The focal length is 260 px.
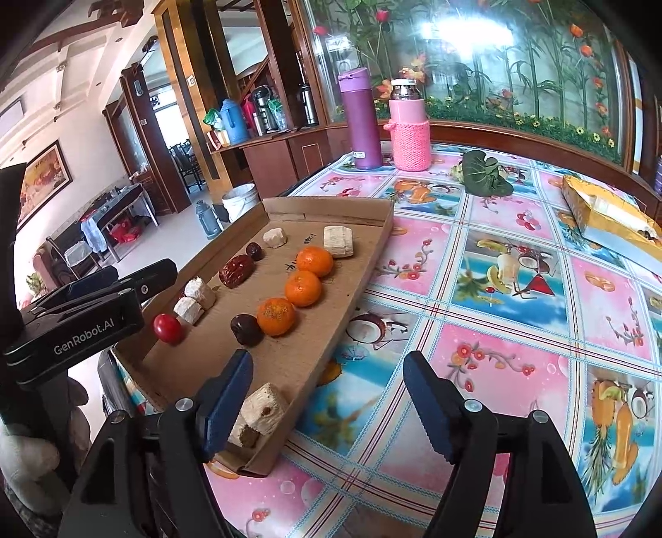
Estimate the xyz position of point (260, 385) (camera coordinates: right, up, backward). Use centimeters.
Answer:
(-5.2, -7.7, -18.0)

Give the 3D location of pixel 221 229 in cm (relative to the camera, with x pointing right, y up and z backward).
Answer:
(-103.7, 55.0, -229.8)

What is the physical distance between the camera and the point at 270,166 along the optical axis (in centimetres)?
153.1

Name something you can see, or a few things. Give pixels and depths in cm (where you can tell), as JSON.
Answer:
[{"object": "shallow cardboard tray", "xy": [372, 240]}, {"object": "dark plum", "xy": [245, 329], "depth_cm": 20.0}, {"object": "yellow package", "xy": [608, 217]}, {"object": "red cherry tomato", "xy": [168, 328], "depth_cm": 21.4}]

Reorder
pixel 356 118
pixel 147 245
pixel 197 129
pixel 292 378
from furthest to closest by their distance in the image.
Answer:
pixel 147 245 > pixel 197 129 > pixel 356 118 > pixel 292 378

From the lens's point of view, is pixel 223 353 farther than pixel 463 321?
Yes

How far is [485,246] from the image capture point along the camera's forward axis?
24.5 centimetres

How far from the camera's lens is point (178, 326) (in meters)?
0.23

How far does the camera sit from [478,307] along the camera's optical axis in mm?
193

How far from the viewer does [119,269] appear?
2.32m

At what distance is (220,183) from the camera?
2.02 m

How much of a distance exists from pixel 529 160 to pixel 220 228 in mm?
2458

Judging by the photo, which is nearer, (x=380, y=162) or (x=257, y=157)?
(x=380, y=162)

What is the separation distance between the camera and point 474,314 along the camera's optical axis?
18.9 centimetres

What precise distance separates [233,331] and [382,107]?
4.583 feet

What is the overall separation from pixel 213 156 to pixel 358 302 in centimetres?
219.2

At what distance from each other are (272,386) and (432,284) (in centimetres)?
16.7

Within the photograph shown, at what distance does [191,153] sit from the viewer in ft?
11.48
